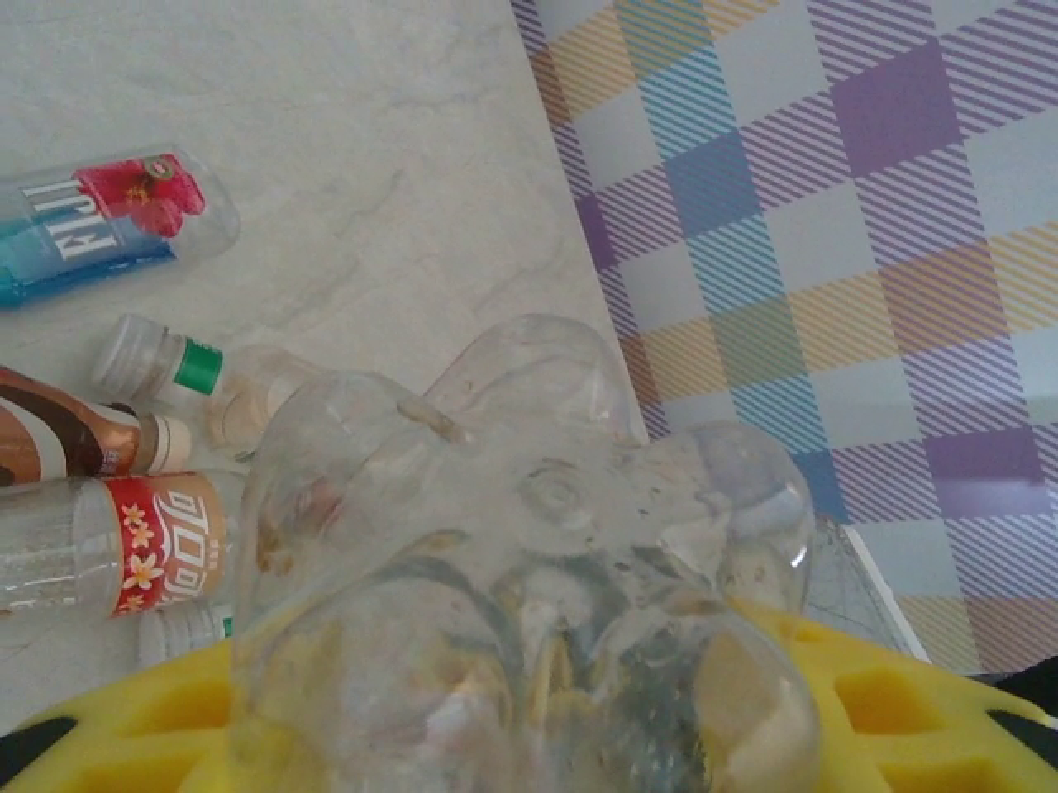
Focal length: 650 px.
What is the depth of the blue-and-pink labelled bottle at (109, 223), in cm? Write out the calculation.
Actual size ≈ 4.8 cm
Edge pixels: (93, 164), (122, 270)
Size in the image = sqrt((122 - 93)^2 + (270 - 164)^2) = 110 px
Distance from the camera = focal length * actual size / size in the image = 650 * 4.8 / 110 = 28.4 cm
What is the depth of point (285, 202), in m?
0.427
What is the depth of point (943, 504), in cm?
64.6
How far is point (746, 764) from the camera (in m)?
0.057
